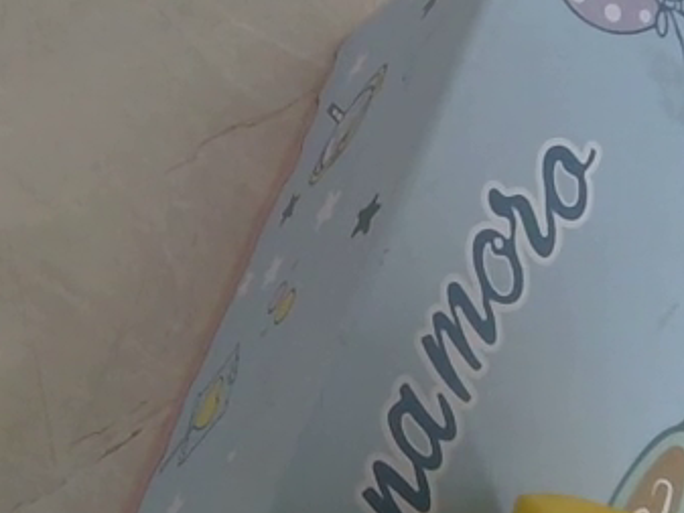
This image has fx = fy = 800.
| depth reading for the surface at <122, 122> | 153 mm. |
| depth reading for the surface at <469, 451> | 96 mm. |
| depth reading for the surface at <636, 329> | 106 mm. |
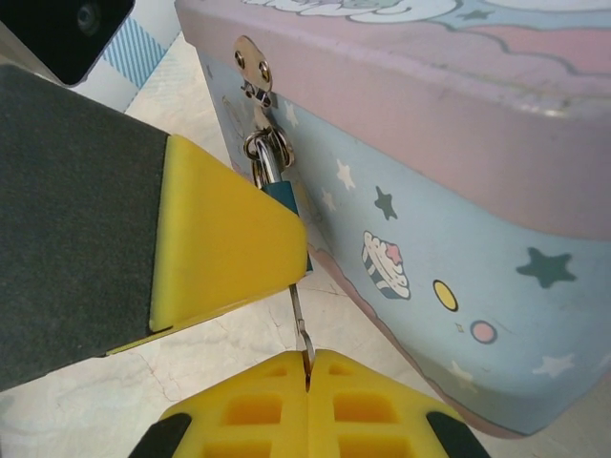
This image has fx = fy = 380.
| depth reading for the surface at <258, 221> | 79 mm. |
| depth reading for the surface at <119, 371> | 279 mm. |
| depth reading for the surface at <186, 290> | 66 mm. |
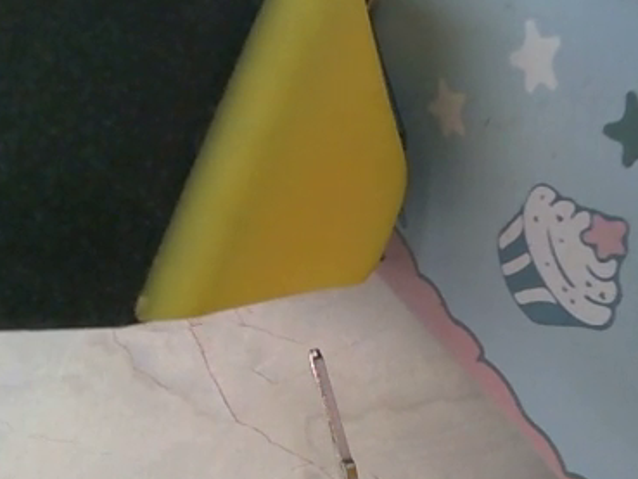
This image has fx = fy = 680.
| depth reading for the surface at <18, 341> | 189 mm. |
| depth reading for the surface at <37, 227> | 47 mm. |
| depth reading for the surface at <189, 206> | 52 mm. |
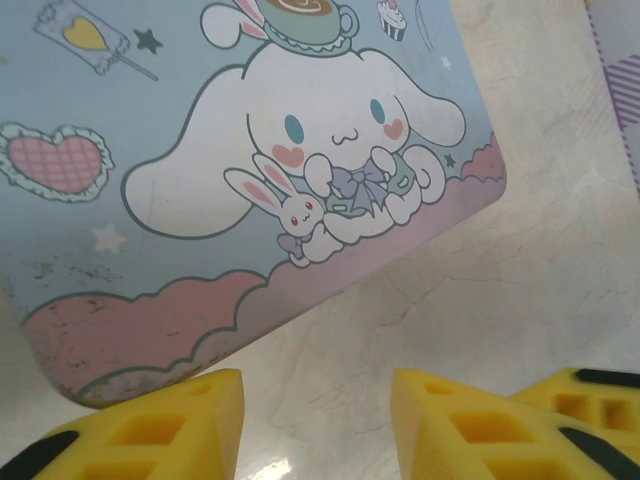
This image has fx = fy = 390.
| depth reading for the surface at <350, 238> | 113 mm. |
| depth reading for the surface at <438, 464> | 62 mm. |
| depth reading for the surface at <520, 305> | 292 mm. |
